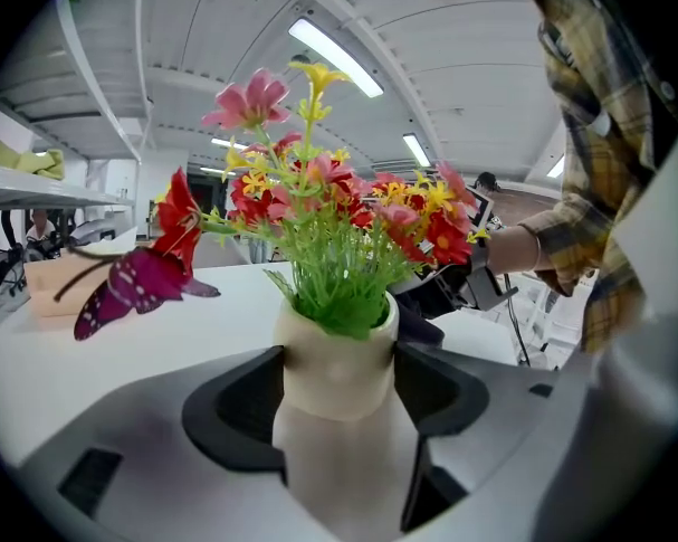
From the look of it, point (350,114) is 2.23 meters from the camera.
From the viewpoint of this photo, point (485,289) is 0.17 meters away.
The actual distance between point (354,117) and point (411,123) is close to 0.99 meters.
Point (299,122) lies at a distance from point (485,289) of about 3.62 meters.
The camera's distance to point (299,122) comes out to 2.39 meters.
